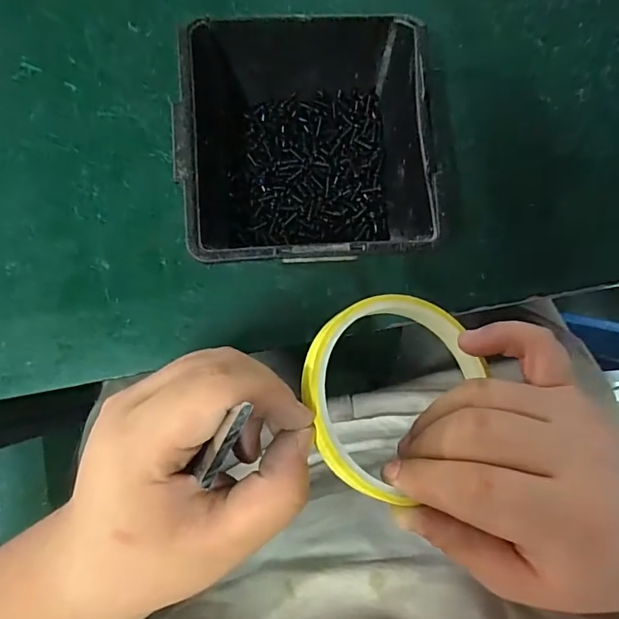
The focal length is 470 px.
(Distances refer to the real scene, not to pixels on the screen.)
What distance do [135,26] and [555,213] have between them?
0.912 feet

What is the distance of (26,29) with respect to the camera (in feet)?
0.910

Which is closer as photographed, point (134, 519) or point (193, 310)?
point (134, 519)

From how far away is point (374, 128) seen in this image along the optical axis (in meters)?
0.272

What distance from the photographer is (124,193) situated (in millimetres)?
273

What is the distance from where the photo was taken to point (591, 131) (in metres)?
0.296

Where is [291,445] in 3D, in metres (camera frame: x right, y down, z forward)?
(-0.007, 0.051, 0.175)

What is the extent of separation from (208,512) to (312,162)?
191 millimetres

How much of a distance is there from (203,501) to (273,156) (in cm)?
18.5

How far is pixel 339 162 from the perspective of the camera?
267 mm

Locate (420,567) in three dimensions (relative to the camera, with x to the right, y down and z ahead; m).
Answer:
(0.057, 0.132, 0.240)

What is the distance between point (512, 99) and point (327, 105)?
0.117 metres

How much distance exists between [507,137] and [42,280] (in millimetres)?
287

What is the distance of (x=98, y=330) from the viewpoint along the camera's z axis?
0.865ft

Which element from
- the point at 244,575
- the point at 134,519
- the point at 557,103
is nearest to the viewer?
the point at 134,519

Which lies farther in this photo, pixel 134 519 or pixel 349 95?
pixel 349 95

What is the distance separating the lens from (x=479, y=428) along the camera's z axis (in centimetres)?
17.4

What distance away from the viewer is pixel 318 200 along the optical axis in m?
0.267

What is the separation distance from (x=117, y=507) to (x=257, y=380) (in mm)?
62

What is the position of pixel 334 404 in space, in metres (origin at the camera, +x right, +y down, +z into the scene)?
(0.021, 0.079, 0.392)

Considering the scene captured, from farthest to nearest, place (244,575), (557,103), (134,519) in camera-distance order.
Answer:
(557,103)
(244,575)
(134,519)

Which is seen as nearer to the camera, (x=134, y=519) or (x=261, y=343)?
(x=134, y=519)

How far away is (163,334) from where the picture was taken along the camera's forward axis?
0.264 m
